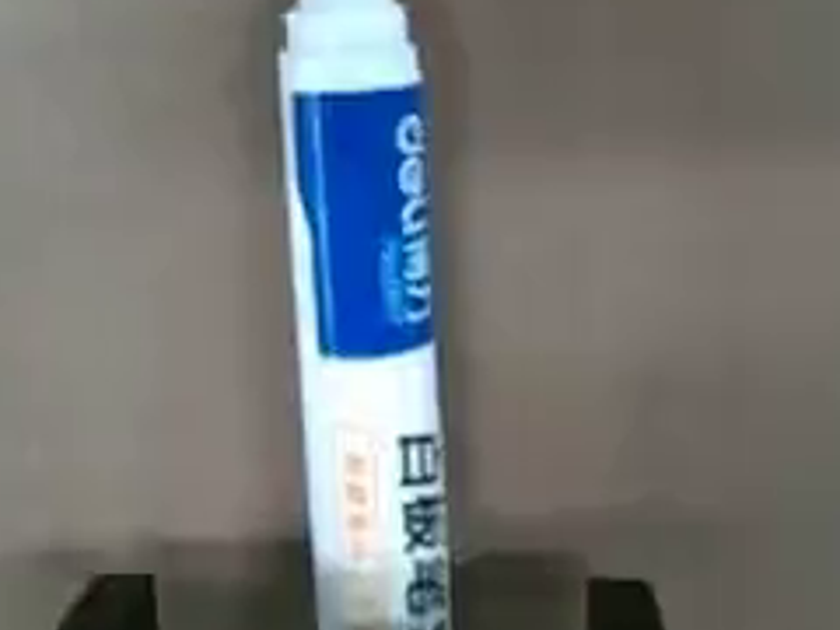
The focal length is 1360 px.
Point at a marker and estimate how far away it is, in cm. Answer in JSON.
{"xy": [351, 103], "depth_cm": 13.3}
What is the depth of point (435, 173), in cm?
15.1
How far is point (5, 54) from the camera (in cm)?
15.1
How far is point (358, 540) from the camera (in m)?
0.141
